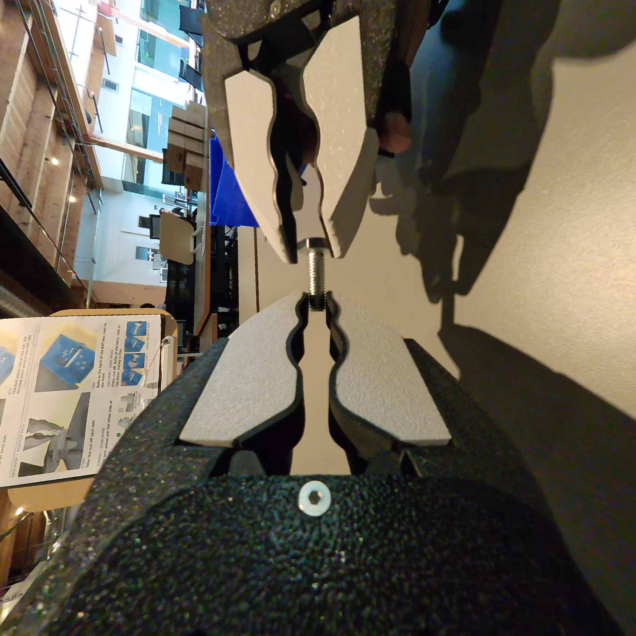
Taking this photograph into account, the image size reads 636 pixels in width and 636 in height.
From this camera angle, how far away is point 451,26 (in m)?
0.179

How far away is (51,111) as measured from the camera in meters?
4.802

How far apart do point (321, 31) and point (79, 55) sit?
793.3 centimetres

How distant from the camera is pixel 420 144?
0.649 ft

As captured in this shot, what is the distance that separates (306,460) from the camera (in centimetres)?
33.0

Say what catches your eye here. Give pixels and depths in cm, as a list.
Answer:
- silver hex-head steel bolt (314,272): 13.3 cm
- pale tabletop (567,240): 12.1 cm
- printed instruction sheet (69,396): 47.6 cm

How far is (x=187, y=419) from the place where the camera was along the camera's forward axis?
0.068m

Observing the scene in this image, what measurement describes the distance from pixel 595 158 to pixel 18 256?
507.1 centimetres

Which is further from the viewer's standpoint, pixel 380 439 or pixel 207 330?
pixel 207 330

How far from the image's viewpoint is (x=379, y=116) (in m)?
0.111

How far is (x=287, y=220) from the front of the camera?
135 millimetres

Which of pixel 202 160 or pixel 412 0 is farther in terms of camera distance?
pixel 202 160

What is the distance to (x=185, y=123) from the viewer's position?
2.328 metres

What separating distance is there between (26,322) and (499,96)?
29.14 inches

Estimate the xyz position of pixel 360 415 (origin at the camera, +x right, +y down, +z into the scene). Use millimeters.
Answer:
(11, 25, 70)

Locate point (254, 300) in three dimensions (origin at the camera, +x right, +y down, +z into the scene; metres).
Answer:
(-0.135, -0.036, 0.569)

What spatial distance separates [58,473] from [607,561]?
0.662 meters

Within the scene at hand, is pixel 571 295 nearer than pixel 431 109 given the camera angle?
Yes
